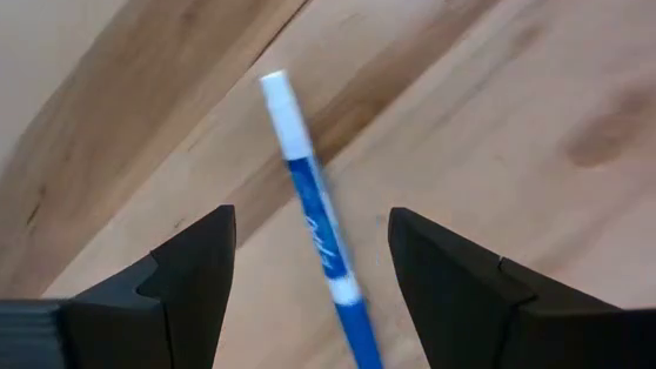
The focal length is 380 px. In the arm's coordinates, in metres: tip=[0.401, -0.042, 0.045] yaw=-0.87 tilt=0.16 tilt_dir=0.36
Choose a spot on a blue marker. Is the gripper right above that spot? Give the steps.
Blue marker: pixel (312, 210)
Spot straight below the gripper: (308, 197)
Error right in the image ≈ 0.001 m
Error up in the image ≈ -0.005 m
Image right, in the arm's axes = (cos(yaw), sin(yaw)) = (cos(-0.87), sin(-0.87)) = (0.645, -0.764)
Image up, in the arm's axes = (-sin(yaw), cos(yaw)) = (0.764, 0.645)
Move = error right · image right + error up · image up = 0.001 · (0.645, -0.764) + (-0.005) · (0.764, 0.645) = (-0.003, -0.004) m
New position = tip + move = (0.401, -0.042) + (-0.003, -0.004) = (0.398, -0.046) m
Distance to move = √((-0.003)² + (-0.004)²) = 0.005 m
Lined up (within 0.02 m)? 0.005 < 0.02, so yes
